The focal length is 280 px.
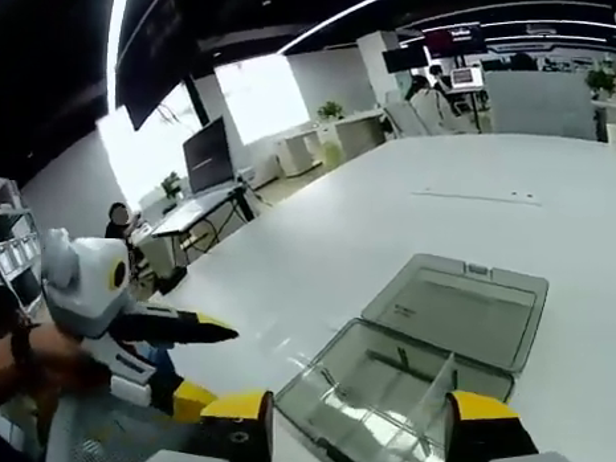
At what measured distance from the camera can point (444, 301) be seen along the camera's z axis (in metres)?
0.256

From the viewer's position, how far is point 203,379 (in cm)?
32.5

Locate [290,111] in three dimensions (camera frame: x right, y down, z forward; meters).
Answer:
(-0.386, -2.288, 5.017)

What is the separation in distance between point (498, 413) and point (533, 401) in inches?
6.14

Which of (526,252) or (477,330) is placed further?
(526,252)

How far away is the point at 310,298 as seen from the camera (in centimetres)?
39.8

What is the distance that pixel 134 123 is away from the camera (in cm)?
94.2

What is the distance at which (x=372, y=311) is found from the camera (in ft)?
0.875

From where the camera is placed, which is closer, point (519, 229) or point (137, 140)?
point (519, 229)

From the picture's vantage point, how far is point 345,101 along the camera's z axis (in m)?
5.586

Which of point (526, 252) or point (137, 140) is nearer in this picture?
point (526, 252)

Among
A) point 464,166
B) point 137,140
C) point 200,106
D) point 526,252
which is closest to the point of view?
point 526,252

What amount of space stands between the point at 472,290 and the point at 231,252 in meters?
0.585

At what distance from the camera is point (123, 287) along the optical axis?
0.201m

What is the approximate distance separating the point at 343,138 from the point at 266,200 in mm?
1445

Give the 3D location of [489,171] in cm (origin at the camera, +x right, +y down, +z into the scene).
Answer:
(43.0, -16.1, 56.6)

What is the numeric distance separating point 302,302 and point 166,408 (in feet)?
0.873

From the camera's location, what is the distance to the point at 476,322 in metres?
0.218

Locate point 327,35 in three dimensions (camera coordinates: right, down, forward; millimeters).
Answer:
(224, -4126, 4784)

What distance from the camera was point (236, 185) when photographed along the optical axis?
34.69 inches

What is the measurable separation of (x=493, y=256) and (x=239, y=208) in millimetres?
975

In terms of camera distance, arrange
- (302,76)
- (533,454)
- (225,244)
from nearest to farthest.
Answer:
1. (533,454)
2. (225,244)
3. (302,76)

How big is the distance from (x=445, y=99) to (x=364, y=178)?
169.4cm
